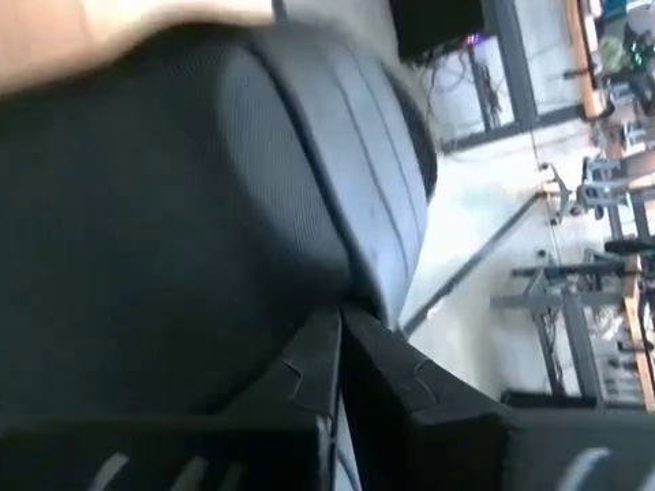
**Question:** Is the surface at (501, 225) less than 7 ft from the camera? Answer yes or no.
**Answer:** no

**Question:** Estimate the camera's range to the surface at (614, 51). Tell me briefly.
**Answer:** The depth of the surface at (614, 51) is 7.9 ft.

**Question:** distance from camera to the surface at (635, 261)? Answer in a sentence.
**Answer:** The camera sees the surface at (635, 261) at a depth of 9.8 ft.

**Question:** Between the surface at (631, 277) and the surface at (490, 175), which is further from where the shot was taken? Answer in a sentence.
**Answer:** From the camera's viewpoint, the farther of the surface at (490, 175) and the surface at (631, 277) is the surface at (490, 175).

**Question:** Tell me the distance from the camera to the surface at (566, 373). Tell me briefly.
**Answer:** The depth of the surface at (566, 373) is 10.5 ft.

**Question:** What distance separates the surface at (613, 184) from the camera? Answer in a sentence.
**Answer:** Along the camera's viewing axis, the surface at (613, 184) is 13.2 ft out.

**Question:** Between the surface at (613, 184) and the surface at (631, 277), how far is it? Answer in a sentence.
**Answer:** As the crow flies, the surface at (631, 277) to the surface at (613, 184) is 5.0 ft.

